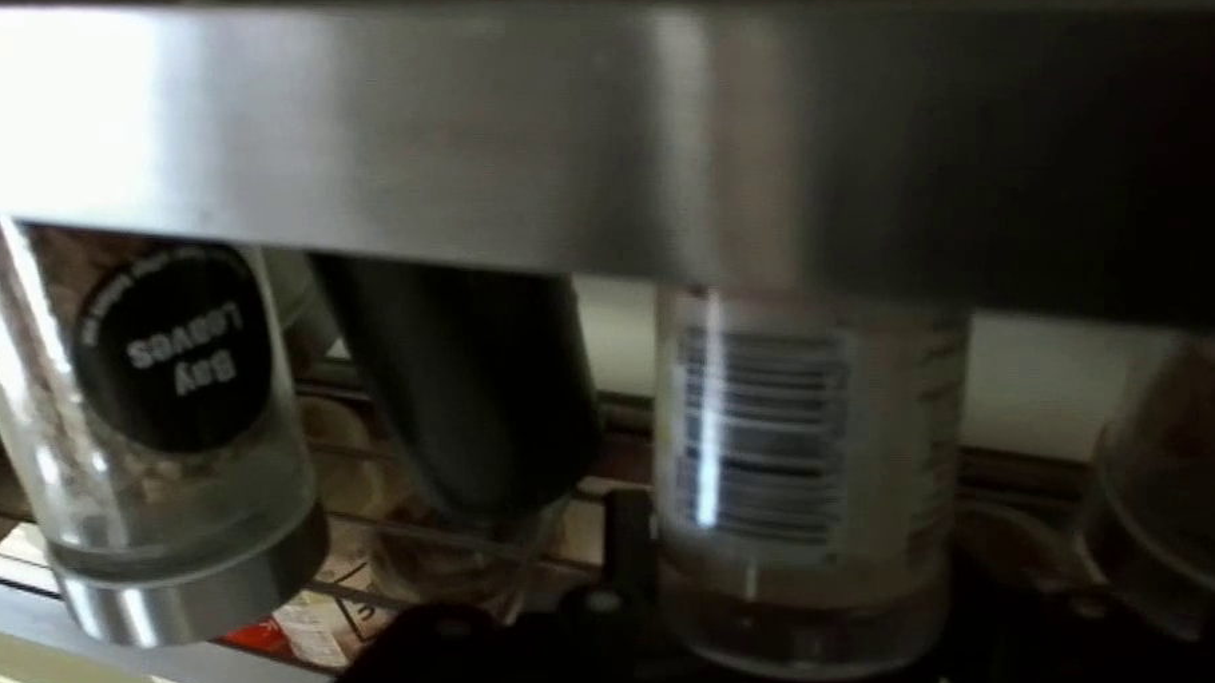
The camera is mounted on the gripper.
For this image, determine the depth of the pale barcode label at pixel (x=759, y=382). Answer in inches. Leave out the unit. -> 4.6
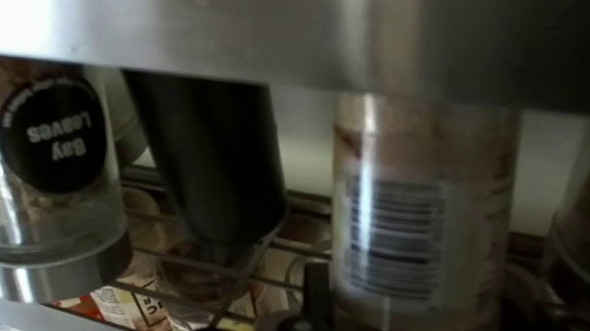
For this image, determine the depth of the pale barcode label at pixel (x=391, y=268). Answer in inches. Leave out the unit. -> 4.7
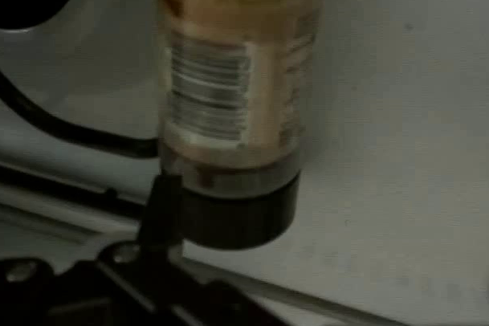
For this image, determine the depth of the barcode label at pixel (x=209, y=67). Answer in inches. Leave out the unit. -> 6.2
